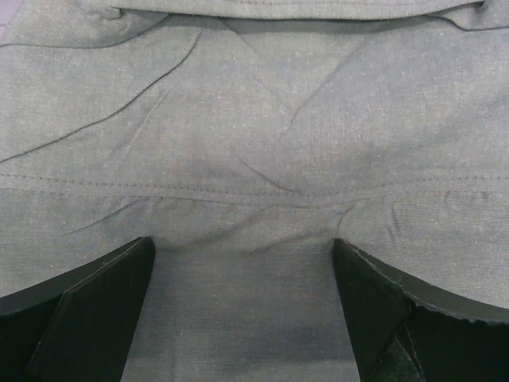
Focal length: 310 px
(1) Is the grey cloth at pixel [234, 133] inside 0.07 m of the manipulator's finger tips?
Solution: yes
